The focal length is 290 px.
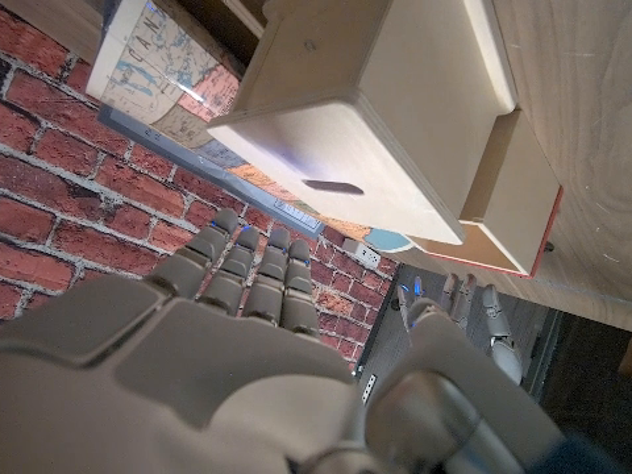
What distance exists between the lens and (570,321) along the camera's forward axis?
1.64 meters

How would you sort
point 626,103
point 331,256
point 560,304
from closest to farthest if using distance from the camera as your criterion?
1. point 626,103
2. point 560,304
3. point 331,256

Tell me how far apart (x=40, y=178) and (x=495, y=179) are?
0.73 m

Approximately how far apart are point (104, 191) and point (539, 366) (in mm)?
2132

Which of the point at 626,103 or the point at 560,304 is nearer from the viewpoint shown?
the point at 626,103

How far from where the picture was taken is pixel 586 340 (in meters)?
1.59

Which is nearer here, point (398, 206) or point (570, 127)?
point (398, 206)

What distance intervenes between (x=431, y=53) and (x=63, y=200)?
691 millimetres

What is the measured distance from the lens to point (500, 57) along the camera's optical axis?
19.5 cm

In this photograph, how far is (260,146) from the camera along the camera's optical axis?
0.21m

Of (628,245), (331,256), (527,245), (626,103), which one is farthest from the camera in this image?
(331,256)

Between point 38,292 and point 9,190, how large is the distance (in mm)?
186

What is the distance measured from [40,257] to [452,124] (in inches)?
28.57

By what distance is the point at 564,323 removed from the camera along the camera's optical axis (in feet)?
5.44

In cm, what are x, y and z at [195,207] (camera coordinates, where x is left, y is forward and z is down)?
(30.3, 71.8, -6.8)

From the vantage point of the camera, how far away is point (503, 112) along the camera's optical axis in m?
0.23

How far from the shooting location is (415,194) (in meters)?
0.17

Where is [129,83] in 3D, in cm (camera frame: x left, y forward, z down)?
(16.5, 25.4, -12.5)

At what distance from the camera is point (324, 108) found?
130 millimetres

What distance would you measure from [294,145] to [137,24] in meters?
0.16

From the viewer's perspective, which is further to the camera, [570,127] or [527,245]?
[527,245]

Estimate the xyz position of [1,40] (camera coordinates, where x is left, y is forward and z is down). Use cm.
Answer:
(52.4, 46.9, -30.3)

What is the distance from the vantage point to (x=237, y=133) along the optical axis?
202 mm
